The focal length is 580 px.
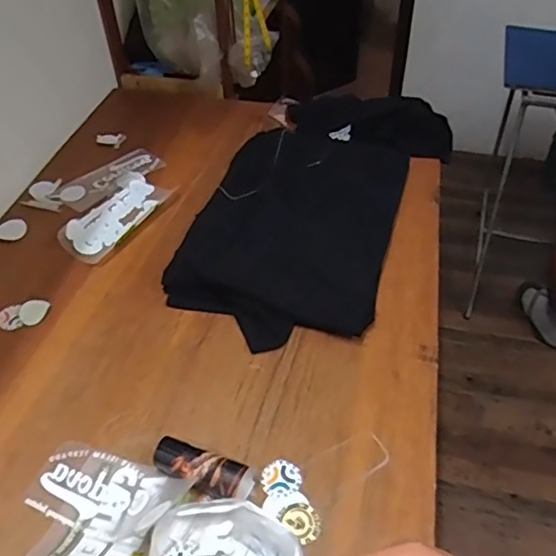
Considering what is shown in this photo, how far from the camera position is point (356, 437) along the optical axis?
86.9cm

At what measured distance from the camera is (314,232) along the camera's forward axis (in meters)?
1.178

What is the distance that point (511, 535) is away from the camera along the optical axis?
60.35 inches

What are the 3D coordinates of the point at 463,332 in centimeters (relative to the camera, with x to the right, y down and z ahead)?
(64.7, 19.1, 201.3)

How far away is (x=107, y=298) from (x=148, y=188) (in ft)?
1.118

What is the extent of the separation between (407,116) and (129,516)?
1.087m

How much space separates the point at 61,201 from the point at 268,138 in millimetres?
475

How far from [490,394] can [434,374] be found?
1.015m

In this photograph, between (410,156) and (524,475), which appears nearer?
(410,156)

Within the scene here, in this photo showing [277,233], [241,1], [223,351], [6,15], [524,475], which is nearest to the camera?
[223,351]

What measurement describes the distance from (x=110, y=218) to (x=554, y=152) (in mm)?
1156

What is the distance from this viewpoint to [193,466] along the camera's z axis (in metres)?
0.785

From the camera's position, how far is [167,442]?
82.8 centimetres

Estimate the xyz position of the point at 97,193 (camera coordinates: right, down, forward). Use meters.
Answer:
(-0.398, -0.186, 1.292)

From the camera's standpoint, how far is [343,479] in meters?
0.809

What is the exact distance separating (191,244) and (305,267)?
0.216 metres

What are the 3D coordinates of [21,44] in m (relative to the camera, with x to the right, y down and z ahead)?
(-0.594, -0.543, 1.354)

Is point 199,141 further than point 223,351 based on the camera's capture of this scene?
Yes

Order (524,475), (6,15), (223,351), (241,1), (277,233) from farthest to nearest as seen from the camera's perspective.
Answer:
(524,475) → (241,1) → (6,15) → (277,233) → (223,351)

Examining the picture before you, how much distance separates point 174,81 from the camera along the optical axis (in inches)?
63.61

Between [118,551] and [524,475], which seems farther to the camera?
[524,475]

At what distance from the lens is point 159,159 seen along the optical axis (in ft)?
4.505

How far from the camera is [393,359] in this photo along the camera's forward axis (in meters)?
0.968
